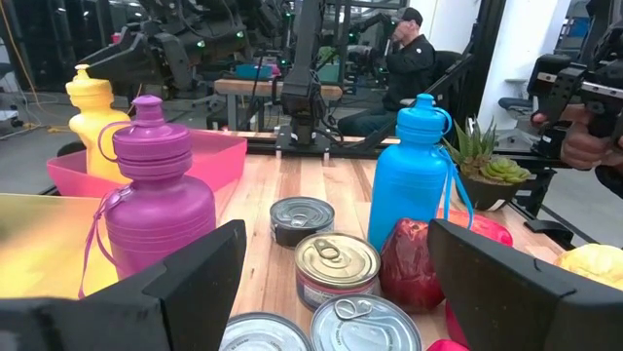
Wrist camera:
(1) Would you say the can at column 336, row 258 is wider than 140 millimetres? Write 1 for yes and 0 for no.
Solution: 0
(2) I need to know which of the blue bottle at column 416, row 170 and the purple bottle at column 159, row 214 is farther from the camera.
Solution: Probably the blue bottle.
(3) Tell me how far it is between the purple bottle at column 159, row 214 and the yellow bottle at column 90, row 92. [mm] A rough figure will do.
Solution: Around 285 millimetres.
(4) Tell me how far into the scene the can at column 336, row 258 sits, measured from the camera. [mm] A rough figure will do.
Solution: 318 millimetres, roughly.
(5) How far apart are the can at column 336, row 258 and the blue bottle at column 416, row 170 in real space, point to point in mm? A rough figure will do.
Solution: They're about 119 millimetres apart.
